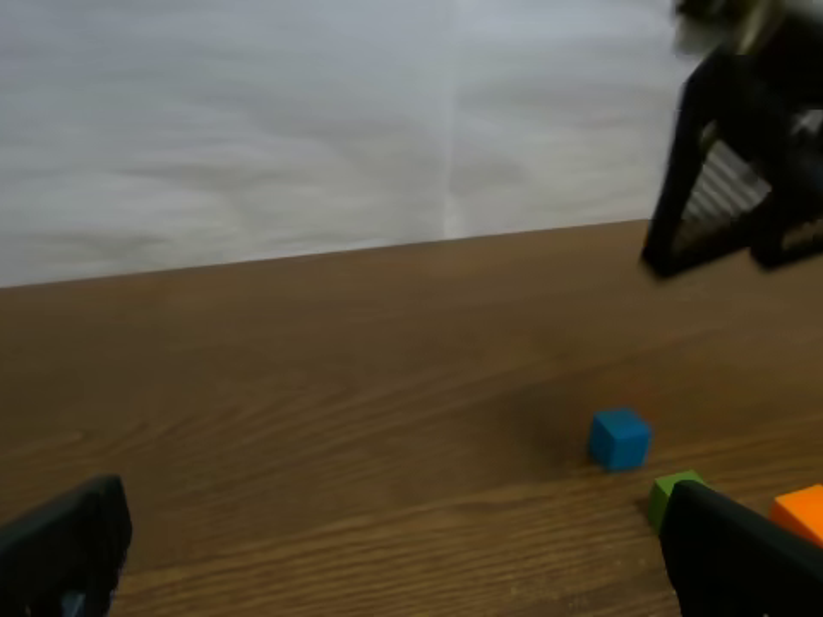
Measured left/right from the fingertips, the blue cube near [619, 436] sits 129 mm to the right.
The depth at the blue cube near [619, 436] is 342 mm.
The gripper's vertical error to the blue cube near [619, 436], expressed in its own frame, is 148 mm down.
